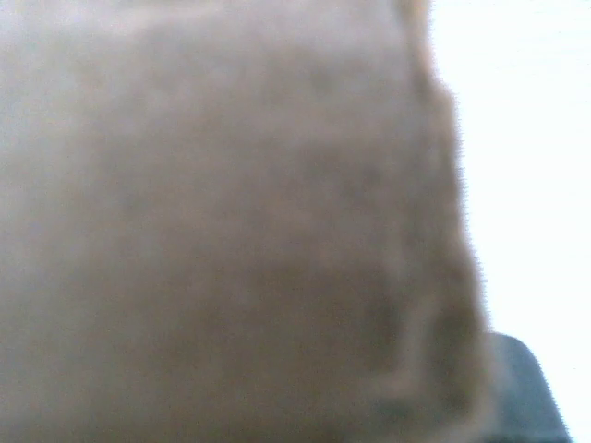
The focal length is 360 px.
How much is the distance from the point at (504, 45) to the point at (544, 333), in inches? Leave out the unit. 6.8
distance from camera to the point at (567, 294), in inches? Leave out the unit. 8.2
please estimate depth for the point at (535, 96)
Measure in inches. Leave out the unit. 8.5
Range to the point at (531, 148), in inches? Leave out the unit. 8.4
Estimate how far from the lens the point at (486, 83) is. Measure in inches. Leave out the unit. 8.5
depth from camera for the point at (487, 176)
Measure in inches. Leave out the unit. 8.3
